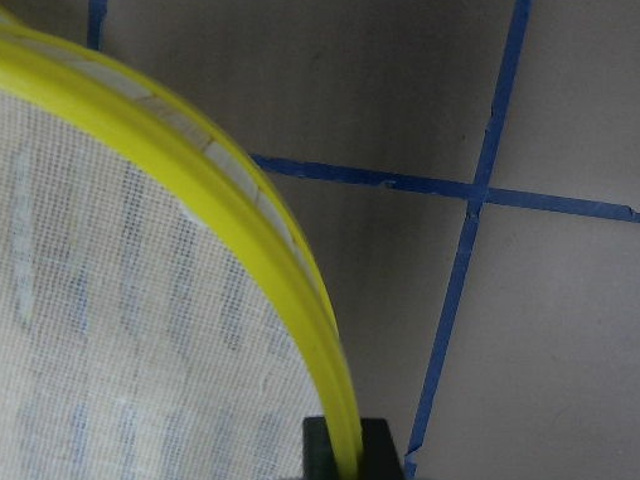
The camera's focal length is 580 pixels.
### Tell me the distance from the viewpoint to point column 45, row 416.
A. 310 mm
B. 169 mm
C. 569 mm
B

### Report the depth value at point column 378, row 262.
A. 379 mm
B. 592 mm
A

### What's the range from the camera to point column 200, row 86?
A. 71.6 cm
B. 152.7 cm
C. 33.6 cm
C

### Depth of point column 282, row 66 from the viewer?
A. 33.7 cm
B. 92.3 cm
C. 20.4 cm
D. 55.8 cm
A

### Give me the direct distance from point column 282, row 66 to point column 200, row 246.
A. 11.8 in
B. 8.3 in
B

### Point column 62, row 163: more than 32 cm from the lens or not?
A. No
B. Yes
A

